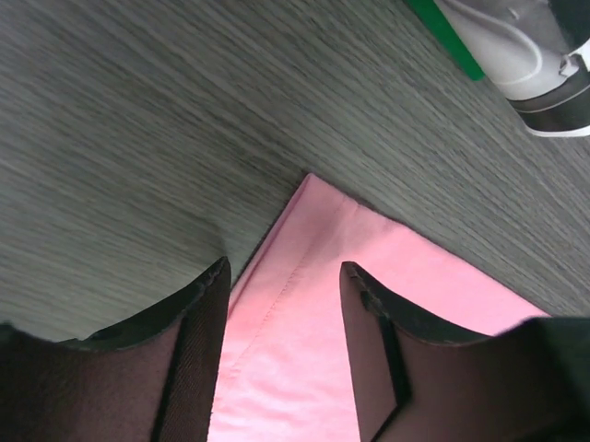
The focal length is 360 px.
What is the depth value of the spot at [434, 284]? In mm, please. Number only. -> 183
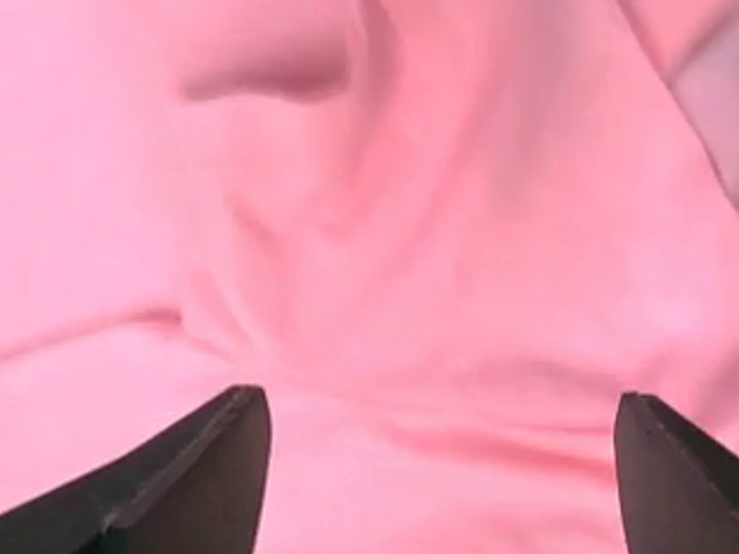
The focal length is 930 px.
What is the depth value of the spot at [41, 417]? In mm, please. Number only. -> 377
